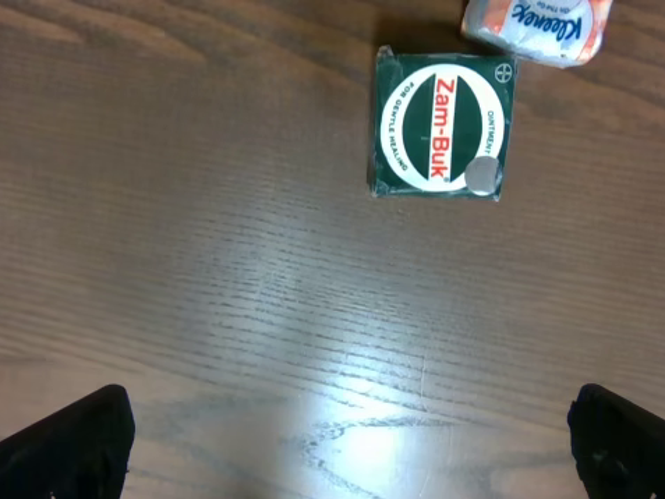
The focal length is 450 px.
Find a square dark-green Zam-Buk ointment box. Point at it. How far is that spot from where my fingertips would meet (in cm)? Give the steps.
Where the fingertips would meet: at (341, 412), depth ≈ 9.5 cm
Square dark-green Zam-Buk ointment box: at (444, 112), depth ≈ 20.0 cm
Forward = object depth - fingertip depth = 20.0 - 9.5 = 10.5 cm
Right of the fingertips ≈ 4.4 cm
Down from the fingertips ≈ -9.6 cm
Distance = √(forward² + right² + down²) = √(10.5² + 4.4² + (-9.6)²) = 14.9 cm
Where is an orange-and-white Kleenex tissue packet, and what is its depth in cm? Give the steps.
Location: (548, 29)
Edges: (466, 33), (601, 33)
Apparent size = 601 - 466 = 135 px
Actual size ≈ 5.4 cm
Depth = focal length · actual size / apparent size = 450 · 5.4 / 135 = 18.0 cm
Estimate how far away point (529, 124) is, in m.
0.223
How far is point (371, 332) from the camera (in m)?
0.257
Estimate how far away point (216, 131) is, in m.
0.229
